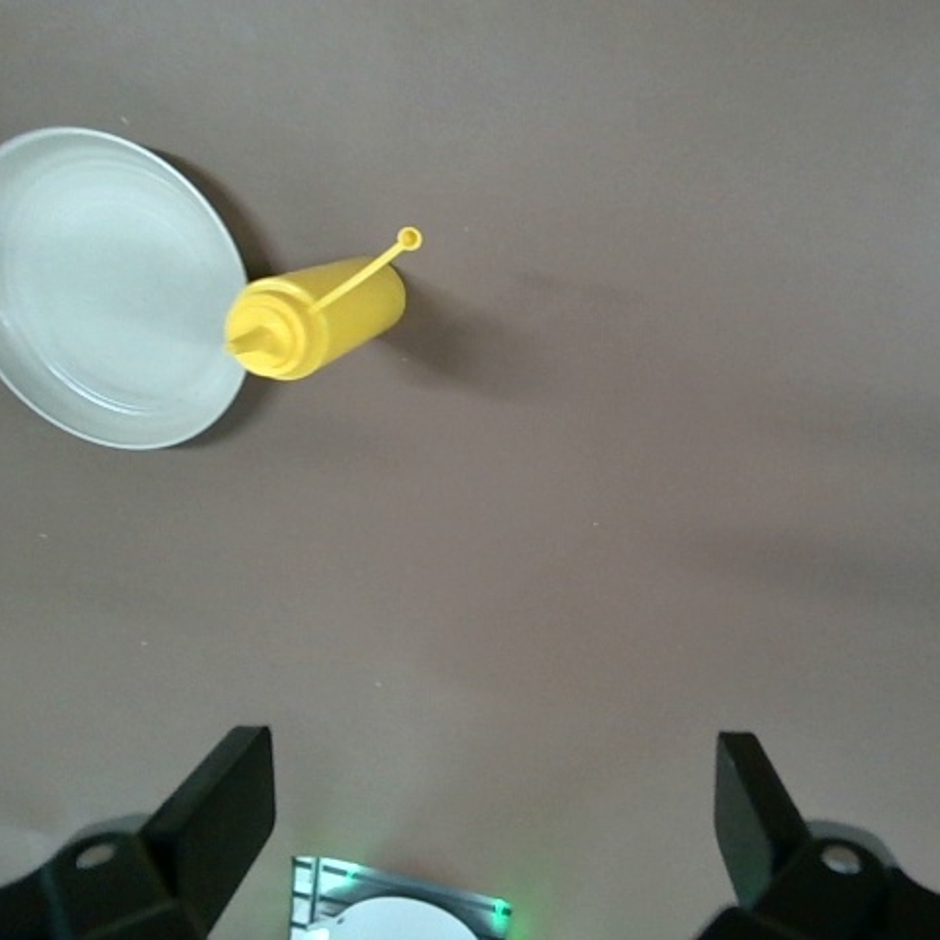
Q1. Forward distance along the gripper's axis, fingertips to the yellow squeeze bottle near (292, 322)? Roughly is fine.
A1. Around 19 centimetres to go.

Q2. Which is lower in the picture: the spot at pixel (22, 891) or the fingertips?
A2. In the picture, the spot at pixel (22, 891) appears lower than the fingertips.

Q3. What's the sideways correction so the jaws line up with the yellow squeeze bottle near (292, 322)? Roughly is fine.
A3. Around 10 centimetres left.

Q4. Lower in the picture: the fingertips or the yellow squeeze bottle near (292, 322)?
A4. The fingertips are lower in the picture.

